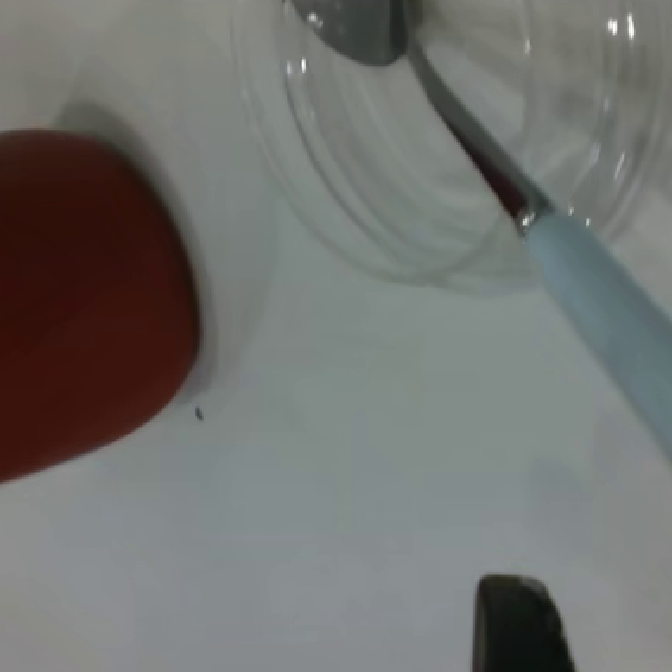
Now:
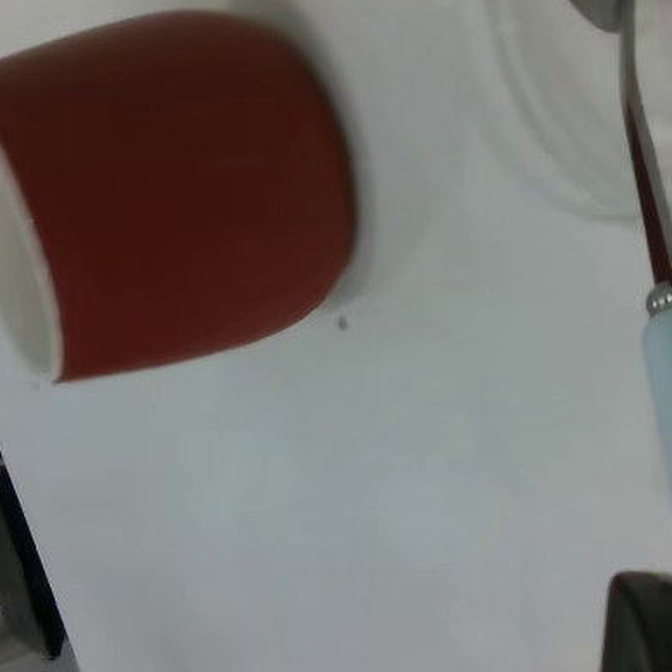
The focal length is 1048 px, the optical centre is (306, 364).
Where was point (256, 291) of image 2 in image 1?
[109, 391]
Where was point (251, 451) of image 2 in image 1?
[136, 560]
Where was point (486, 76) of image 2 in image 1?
[295, 163]
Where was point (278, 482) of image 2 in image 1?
[166, 587]
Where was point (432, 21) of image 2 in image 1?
[241, 118]
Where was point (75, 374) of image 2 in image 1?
out of view
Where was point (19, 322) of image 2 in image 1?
out of view
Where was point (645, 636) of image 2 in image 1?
on the gripper
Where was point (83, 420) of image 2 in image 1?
out of view
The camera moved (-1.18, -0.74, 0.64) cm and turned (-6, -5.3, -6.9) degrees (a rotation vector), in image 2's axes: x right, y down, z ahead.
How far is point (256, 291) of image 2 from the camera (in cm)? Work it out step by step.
In image 1: (109, 391)
Lens distortion: small
Corrected for the turn = (109, 391) rotated by (6, 5.3, 6.9) degrees = (212, 264)
Parallax in x = 212 - 256 = -44 px
Pixels from centre = 212 - 306 = -94 px
Depth = (focal length × move right - pixels from centre × move ahead) / parallax = (1048 × (-1.18) - (-94) × 0.64) / (-44) = (-1236.64 - (-60.16)) / (-44) = -1176.48 / (-44) = 26.7 cm
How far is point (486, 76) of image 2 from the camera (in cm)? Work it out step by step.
In image 1: (295, 163)
Lens distortion: small
Corrected for the turn = (295, 163) rotated by (6, 5.3, 6.9) degrees = (425, 52)
Parallax in x = 425 - 486 = -61 px
Pixels from centre = 425 - 306 = 119 px
Depth = (focal length × move right - pixels from centre × move ahead) / parallax = (1048 × (-1.18) - 119 × 0.64) / (-61) = (-1236.64 - 76.16) / (-61) = -1312.8 / (-61) = 21.5 cm
